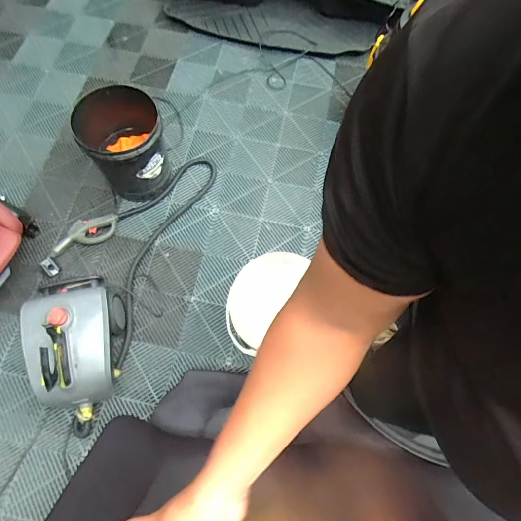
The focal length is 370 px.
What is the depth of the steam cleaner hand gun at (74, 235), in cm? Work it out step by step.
Edge pixels: (41, 268), (116, 214)
True span ≈ 37.0 cm
Span in pixels = √((116 − 41)² + (268 − 214)²) = 92 px
Depth = focal length × true span ÷ span in pixels = 370 × 37.0 ÷ 92 = 148.8 cm
